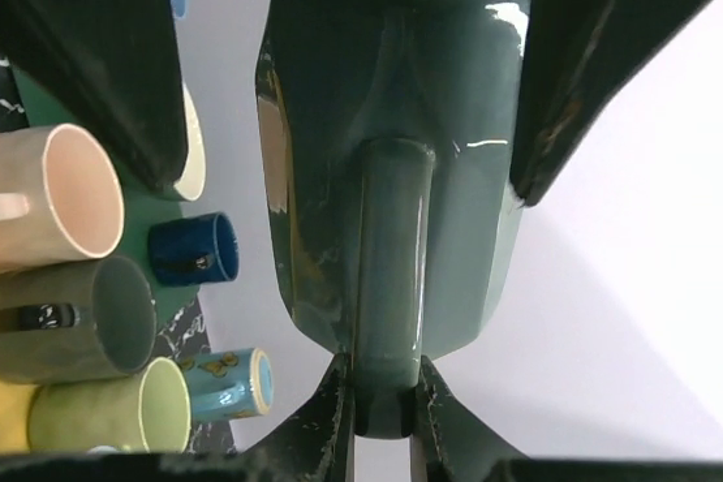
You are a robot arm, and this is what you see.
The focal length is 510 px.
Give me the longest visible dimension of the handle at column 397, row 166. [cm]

6.9 cm

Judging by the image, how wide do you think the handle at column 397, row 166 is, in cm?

1.4 cm

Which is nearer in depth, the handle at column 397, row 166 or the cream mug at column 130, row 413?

the handle

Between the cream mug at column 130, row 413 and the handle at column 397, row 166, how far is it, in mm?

337 mm

